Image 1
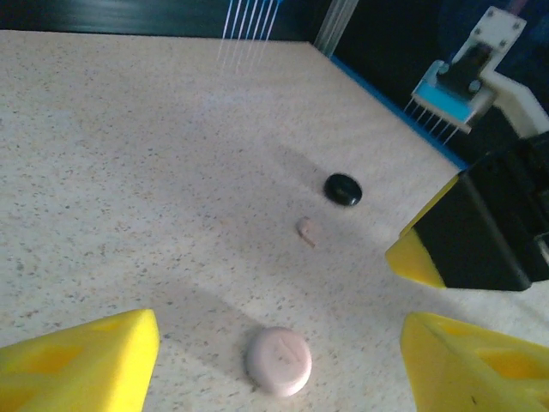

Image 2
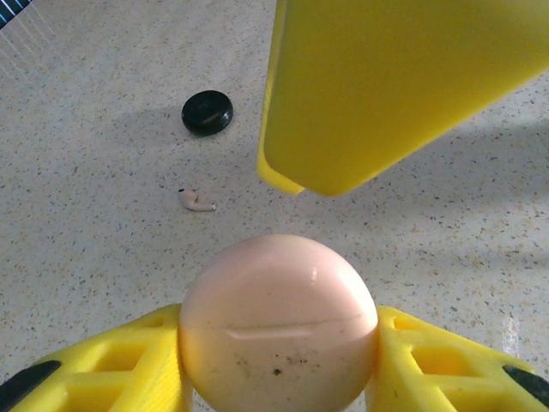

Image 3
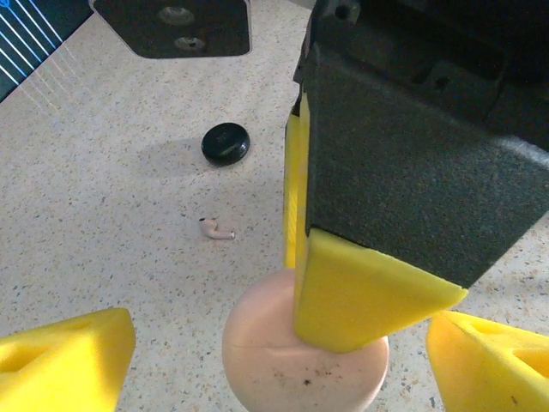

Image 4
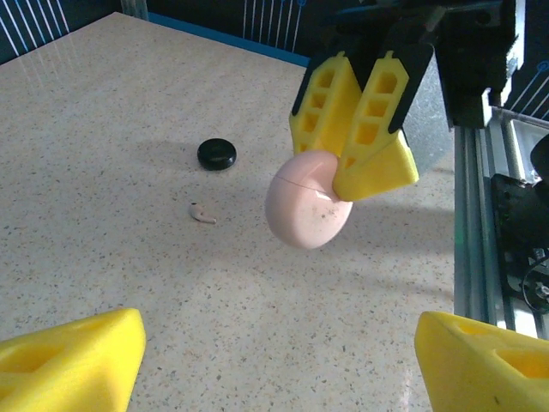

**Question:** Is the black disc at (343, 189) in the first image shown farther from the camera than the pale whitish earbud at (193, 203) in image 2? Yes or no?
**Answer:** Yes.

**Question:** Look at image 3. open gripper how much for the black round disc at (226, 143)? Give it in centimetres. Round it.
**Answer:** Approx. 5 centimetres.

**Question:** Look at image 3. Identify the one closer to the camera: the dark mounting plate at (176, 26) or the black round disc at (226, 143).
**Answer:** The dark mounting plate.

